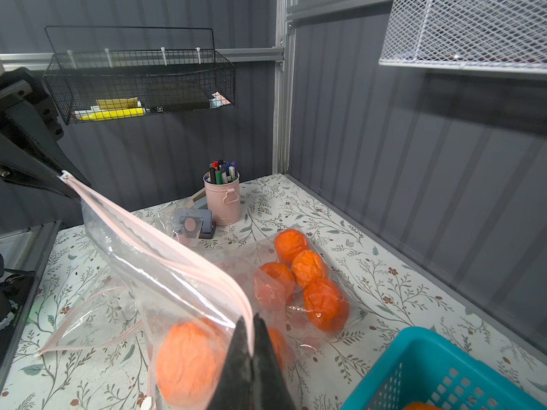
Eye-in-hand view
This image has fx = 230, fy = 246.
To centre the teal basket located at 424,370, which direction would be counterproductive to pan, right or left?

left

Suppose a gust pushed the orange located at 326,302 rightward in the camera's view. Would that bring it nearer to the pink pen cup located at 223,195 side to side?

no

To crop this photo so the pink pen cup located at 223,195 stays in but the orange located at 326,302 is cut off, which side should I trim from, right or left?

right

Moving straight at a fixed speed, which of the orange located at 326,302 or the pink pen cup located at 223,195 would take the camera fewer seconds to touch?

the orange

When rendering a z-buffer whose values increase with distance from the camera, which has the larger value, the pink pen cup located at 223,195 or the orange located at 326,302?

the pink pen cup

